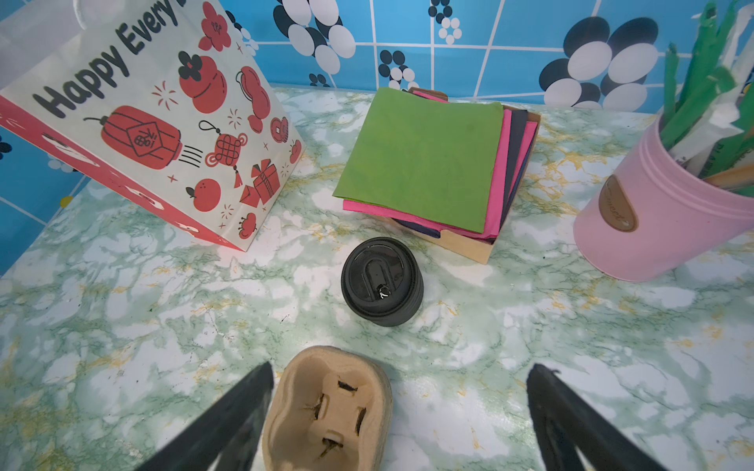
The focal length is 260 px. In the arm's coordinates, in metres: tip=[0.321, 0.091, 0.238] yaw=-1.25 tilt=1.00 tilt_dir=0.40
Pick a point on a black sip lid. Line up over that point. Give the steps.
Black sip lid: at (381, 277)
Going straight down, the gripper lands at: (420, 385)
Offset right in the picture ~ -0.034 m
Offset up in the picture ~ 0.095 m
Picture right, in the arm's axes = (cos(yaw), sin(yaw)) = (cos(-1.25), sin(-1.25)) = (0.315, -0.949)
Picture up, in the arm's axes = (-sin(yaw), cos(yaw)) = (0.949, 0.315)
Move = offset right * picture right + offset up * picture up = -0.034 * (0.315, -0.949) + 0.095 * (0.949, 0.315) = (0.079, 0.062) m
Target = tip + move = (0.321, 0.091) + (0.079, 0.062) = (0.400, 0.153) m
Length of the move = sqrt(0.079**2 + 0.062**2) = 0.100 m
Already lined up (within 0.02 m)? 0.100 >= 0.02, so no
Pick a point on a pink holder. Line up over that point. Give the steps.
Pink holder: at (658, 216)
Going straight down, the gripper lands at: (420, 385)
Offset right in the picture ~ 0.212 m
Offset up in the picture ~ 0.116 m
Picture right, in the arm's axes = (cos(yaw), sin(yaw)) = (cos(-1.25), sin(-1.25)) = (0.315, -0.949)
Picture up, in the arm's axes = (-sin(yaw), cos(yaw)) = (0.949, 0.315)
Move = offset right * picture right + offset up * picture up = 0.212 * (0.315, -0.949) + 0.116 * (0.949, 0.315) = (0.177, -0.165) m
Target = tip + move = (0.321, 0.091) + (0.177, -0.165) = (0.498, -0.074) m
Length of the move = sqrt(0.177**2 + (-0.165)**2) = 0.242 m
Already lined up (within 0.02 m)? 0.242 >= 0.02, so no
